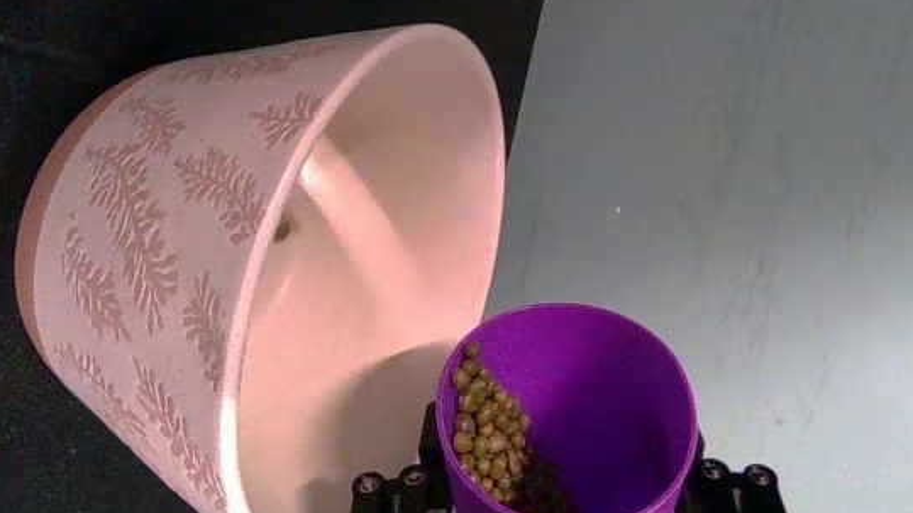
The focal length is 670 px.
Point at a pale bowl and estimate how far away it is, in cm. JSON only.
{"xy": [310, 283], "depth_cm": 22.9}
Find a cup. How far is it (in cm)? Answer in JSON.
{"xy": [580, 424], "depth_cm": 16.8}
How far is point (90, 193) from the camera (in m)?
0.138
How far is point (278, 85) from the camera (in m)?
0.132
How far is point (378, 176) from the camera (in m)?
0.225
